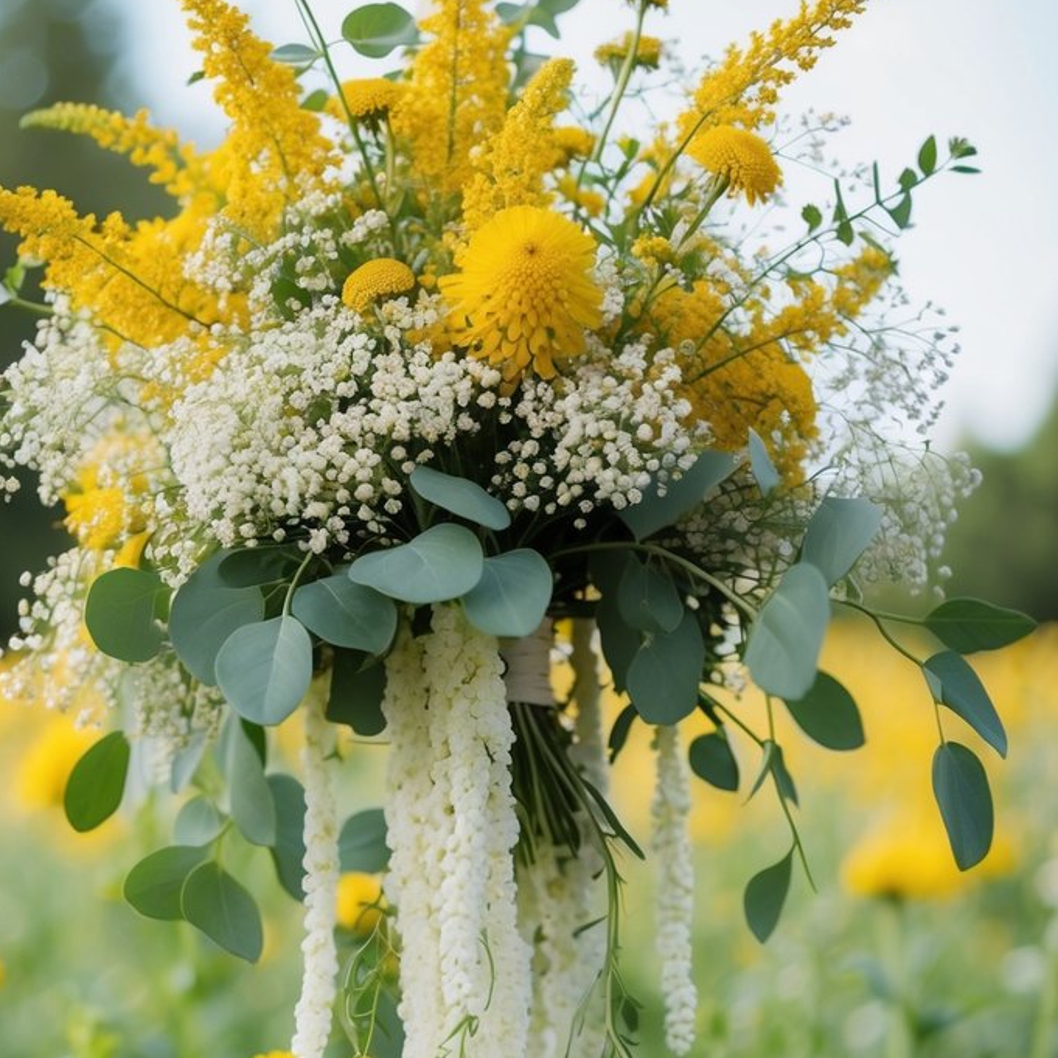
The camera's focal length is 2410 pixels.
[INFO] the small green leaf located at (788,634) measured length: 4.5 centimeters
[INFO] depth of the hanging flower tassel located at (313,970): 89.0 centimeters
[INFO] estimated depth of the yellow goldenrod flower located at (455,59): 91.8 centimeters
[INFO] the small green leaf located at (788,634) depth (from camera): 80.8 centimeters
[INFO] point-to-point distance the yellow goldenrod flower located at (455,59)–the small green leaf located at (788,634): 26.7 centimeters
